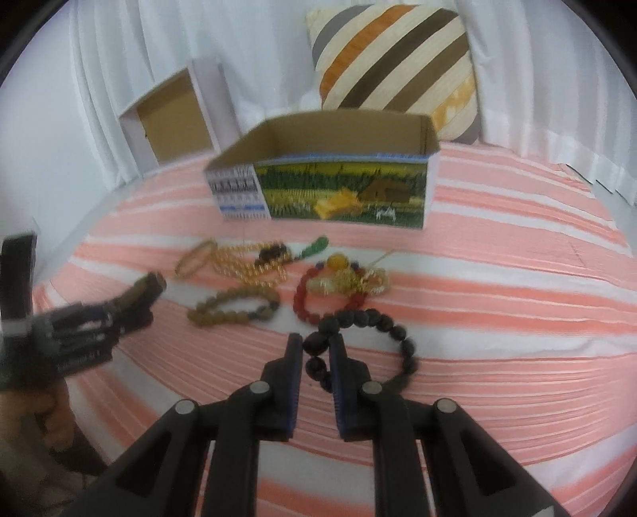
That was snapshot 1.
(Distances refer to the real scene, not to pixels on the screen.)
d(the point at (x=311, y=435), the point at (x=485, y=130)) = 652 millimeters.
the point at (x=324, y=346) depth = 118 millimeters.
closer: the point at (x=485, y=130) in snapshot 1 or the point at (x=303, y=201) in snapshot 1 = The point at (x=303, y=201) in snapshot 1.
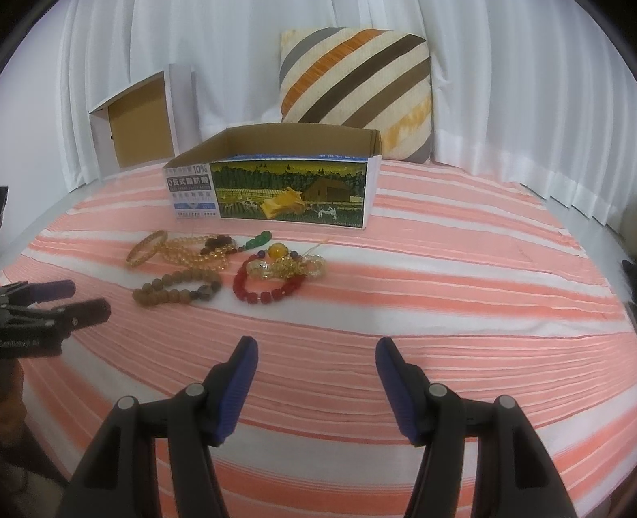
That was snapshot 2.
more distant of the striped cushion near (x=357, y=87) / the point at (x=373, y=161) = The striped cushion near (x=357, y=87).
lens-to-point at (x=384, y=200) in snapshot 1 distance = 233 millimeters.
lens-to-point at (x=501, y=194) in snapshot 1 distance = 275 millimeters.
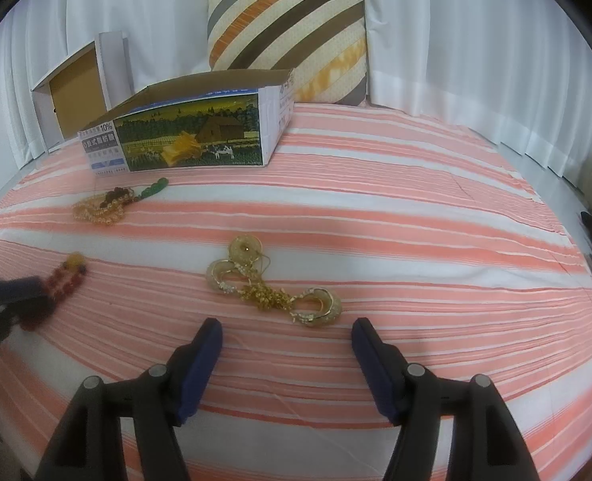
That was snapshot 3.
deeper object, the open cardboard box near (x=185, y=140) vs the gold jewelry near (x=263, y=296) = The open cardboard box.
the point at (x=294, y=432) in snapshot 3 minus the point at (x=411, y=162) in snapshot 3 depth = -199 millimeters.
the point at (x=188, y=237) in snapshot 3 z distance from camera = 170 millimeters.
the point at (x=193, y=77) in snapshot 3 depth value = 332 millimeters.
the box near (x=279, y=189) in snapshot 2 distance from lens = 271 millimeters.
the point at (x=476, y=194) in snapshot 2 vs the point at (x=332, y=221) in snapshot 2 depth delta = 132 millimeters.
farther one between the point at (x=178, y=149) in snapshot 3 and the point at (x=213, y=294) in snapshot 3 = The point at (x=178, y=149) in snapshot 3.
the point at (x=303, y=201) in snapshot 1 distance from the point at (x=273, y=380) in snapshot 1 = 222 millimeters.
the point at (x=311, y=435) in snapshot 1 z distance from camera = 130 millimeters.
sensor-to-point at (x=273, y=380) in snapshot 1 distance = 79 millimeters.
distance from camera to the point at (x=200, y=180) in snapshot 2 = 279 millimeters.
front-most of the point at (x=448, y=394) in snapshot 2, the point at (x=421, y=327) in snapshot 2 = The point at (x=448, y=394) in snapshot 2.
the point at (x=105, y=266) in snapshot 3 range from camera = 146 millimeters.
